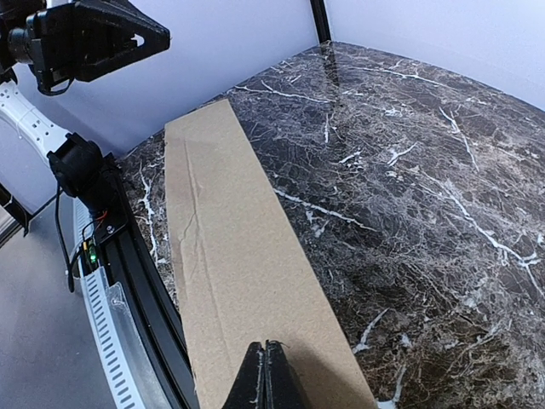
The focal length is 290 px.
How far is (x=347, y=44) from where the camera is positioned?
73.1 cm

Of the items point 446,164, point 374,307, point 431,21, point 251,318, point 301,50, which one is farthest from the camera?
point 301,50

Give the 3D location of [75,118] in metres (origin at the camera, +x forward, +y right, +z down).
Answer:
(0.556, -0.436, -0.199)

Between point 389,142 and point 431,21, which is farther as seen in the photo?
point 431,21

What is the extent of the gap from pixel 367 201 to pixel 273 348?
1.002ft

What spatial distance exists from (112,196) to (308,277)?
478 millimetres

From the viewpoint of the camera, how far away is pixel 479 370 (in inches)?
7.48

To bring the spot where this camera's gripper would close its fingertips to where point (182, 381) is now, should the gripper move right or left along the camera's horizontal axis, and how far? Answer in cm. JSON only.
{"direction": "left", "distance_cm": 8.8}

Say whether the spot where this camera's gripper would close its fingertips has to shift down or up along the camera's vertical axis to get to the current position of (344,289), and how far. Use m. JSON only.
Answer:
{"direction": "down", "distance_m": 0.036}

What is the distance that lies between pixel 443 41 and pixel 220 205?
0.674m

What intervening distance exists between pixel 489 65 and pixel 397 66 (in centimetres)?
21.9

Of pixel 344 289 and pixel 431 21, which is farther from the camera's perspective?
pixel 431 21

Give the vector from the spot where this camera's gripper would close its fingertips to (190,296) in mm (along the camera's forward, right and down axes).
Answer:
(25, -32, -13)

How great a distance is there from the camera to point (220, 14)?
62.8 cm

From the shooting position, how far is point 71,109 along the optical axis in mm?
540

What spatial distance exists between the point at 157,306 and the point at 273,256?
0.272 m

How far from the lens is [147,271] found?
37.9 centimetres

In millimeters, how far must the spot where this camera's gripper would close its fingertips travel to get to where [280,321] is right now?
14

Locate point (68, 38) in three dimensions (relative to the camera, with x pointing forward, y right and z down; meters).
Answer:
(0.162, -0.149, -0.126)

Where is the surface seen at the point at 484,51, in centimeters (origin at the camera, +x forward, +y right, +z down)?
(43.7, 46.5, -32.5)

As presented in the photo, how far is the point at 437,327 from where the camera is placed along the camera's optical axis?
0.232m

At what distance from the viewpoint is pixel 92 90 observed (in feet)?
1.803

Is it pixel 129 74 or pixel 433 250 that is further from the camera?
pixel 129 74

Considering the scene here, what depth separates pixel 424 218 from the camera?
1.037 feet

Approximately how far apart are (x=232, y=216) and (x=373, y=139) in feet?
1.176

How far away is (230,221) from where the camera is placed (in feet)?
0.475

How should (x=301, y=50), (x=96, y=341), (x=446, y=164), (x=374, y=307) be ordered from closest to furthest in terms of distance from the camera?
(x=374, y=307) < (x=96, y=341) < (x=446, y=164) < (x=301, y=50)
